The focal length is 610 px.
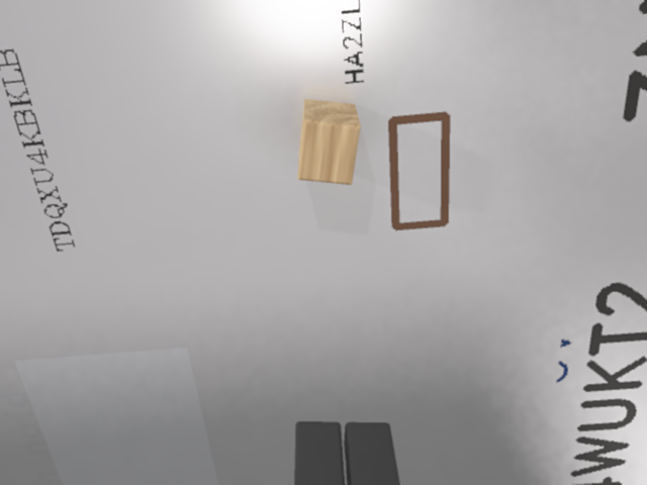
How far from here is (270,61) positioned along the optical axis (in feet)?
0.701

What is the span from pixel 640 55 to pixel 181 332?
8.23 inches

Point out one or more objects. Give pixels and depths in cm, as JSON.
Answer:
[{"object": "block", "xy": [329, 141], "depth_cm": 19.7}]

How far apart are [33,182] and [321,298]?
0.124 m

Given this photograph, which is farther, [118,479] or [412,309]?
[118,479]

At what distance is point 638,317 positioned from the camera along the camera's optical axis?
26.7 centimetres

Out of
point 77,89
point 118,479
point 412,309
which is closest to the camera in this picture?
point 77,89

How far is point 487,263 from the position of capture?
0.831ft

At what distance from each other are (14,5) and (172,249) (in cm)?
10.3

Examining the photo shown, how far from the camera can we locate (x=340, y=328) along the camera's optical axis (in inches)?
10.50

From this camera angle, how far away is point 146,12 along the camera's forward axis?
205 mm

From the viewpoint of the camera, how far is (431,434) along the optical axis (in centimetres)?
29.7

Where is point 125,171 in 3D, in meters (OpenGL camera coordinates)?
(-0.076, 0.027, -0.231)

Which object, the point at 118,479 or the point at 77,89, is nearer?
the point at 77,89

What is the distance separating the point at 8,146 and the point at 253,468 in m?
0.189

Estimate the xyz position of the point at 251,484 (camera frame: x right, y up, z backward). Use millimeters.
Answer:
(-37, -124, -310)

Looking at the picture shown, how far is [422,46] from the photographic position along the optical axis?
8.38 inches

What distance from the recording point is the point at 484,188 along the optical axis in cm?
23.8
